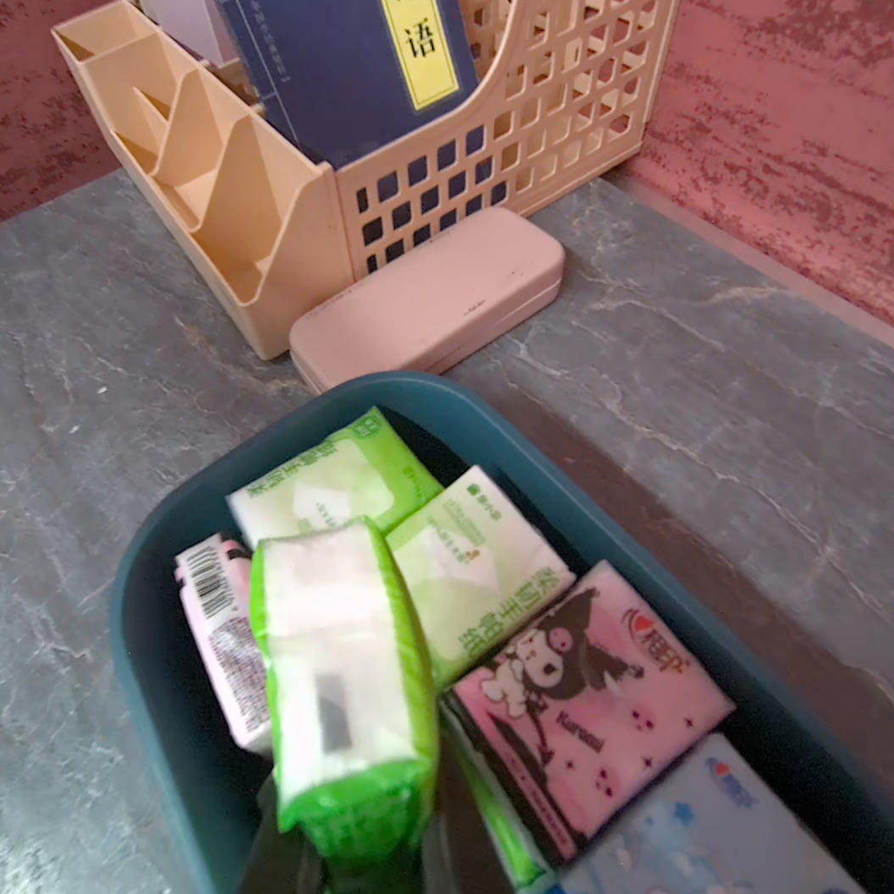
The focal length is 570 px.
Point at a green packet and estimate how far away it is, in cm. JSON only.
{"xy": [484, 572], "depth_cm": 20.0}
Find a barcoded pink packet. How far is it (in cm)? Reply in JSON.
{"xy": [213, 568], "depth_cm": 21.7}
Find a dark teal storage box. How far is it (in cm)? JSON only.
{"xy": [444, 420], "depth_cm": 24.9}
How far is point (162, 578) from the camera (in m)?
0.22
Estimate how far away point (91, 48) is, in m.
0.47
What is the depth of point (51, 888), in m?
0.22
